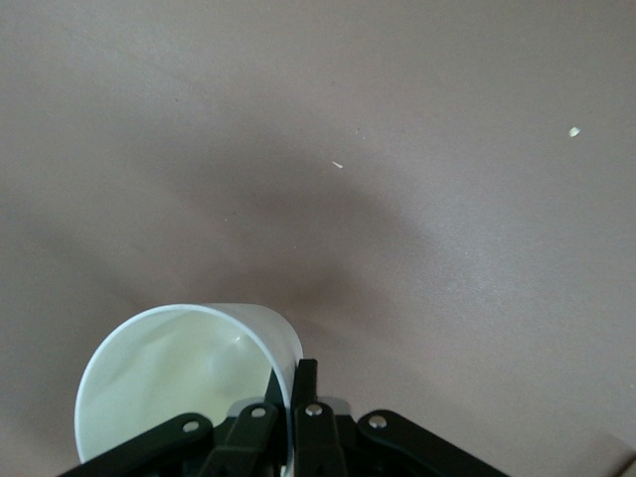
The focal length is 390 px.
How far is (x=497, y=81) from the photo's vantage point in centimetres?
20.1

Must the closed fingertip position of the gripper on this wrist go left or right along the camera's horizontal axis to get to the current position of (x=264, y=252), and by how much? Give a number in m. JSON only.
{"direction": "left", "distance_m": 0.021}

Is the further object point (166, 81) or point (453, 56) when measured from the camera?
point (166, 81)

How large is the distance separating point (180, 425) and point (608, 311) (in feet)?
0.702

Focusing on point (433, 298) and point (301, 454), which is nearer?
point (301, 454)

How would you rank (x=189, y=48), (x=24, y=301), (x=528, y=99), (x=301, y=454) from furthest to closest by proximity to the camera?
(x=24, y=301) → (x=189, y=48) → (x=528, y=99) → (x=301, y=454)

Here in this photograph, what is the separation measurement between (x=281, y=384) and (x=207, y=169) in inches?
5.48

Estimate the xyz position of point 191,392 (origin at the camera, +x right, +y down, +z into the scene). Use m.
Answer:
(-0.066, 0.078, 0.195)

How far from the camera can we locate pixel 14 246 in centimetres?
24.2

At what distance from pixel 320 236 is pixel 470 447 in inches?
5.76

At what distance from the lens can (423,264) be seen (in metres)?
0.211

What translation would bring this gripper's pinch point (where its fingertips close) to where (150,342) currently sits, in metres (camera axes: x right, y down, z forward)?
(-0.067, -0.013, 0.010)

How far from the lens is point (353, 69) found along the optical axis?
0.210 metres

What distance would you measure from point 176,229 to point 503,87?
198 mm

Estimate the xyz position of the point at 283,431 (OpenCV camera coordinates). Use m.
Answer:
(-0.012, 0.062, 0.124)

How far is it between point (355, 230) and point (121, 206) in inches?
5.56

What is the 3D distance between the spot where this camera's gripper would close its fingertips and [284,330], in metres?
0.032

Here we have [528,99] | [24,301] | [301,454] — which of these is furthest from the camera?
[24,301]

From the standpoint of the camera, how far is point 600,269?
0.200 meters

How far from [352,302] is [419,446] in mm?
122

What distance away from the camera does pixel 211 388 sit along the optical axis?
20.5cm

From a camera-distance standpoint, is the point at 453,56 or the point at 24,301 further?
the point at 24,301

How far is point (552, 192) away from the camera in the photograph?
20.1cm

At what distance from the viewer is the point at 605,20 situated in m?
0.193

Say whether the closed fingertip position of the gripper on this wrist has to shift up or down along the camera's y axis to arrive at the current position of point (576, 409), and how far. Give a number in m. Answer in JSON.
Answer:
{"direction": "down", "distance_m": 0.032}

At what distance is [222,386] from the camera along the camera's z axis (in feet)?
0.687

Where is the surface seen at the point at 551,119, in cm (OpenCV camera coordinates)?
(12.0, -6.3, 19.9)
